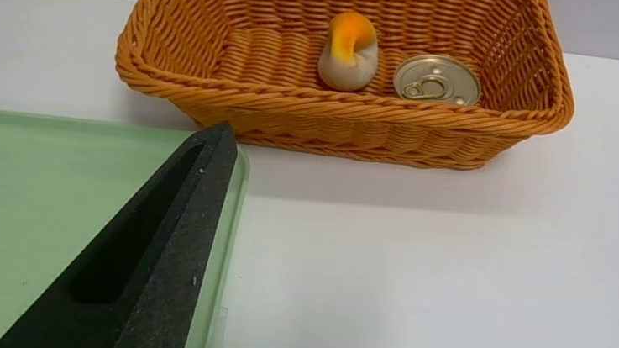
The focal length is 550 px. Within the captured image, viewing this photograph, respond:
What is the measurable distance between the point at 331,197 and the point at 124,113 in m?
0.173

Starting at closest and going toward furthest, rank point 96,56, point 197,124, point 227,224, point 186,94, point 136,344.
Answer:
1. point 136,344
2. point 186,94
3. point 227,224
4. point 197,124
5. point 96,56

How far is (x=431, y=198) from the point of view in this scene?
39.9cm

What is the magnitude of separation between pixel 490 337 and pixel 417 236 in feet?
0.275

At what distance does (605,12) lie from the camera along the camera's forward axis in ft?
1.572

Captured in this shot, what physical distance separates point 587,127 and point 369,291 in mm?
259

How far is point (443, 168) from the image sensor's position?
0.418 meters

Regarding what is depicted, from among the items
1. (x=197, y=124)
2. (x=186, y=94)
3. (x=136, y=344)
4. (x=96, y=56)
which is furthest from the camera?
(x=96, y=56)

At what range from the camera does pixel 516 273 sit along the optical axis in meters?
0.359

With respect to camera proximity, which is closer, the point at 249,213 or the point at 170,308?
the point at 170,308

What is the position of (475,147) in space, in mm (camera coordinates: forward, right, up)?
(368, 116, 18)

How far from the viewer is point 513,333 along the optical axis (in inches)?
13.03

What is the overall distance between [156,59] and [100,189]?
96 millimetres

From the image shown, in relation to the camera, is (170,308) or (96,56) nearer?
(170,308)

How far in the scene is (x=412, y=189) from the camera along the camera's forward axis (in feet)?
1.326

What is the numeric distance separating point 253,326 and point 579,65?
0.398 metres

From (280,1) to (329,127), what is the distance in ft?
0.535

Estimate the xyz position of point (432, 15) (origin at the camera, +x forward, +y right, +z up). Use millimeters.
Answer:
(472, 109, 141)

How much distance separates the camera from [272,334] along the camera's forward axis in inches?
13.02

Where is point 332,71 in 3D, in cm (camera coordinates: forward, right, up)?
(42.1, 1.8, 7.8)

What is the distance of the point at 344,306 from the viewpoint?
34.2 centimetres

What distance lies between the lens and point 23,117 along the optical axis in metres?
0.422

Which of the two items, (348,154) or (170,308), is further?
(348,154)
